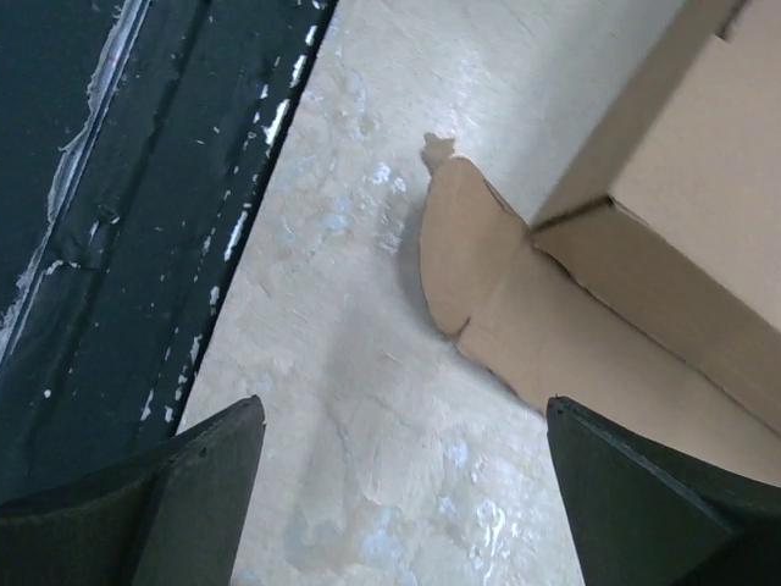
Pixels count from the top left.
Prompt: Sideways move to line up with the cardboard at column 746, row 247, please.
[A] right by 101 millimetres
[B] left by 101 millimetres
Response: A

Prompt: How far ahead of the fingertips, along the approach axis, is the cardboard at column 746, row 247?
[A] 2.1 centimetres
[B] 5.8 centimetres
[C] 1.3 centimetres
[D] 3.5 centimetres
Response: D

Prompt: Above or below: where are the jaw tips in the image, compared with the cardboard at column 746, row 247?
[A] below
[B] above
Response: A

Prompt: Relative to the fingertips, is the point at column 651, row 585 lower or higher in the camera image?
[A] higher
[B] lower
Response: B

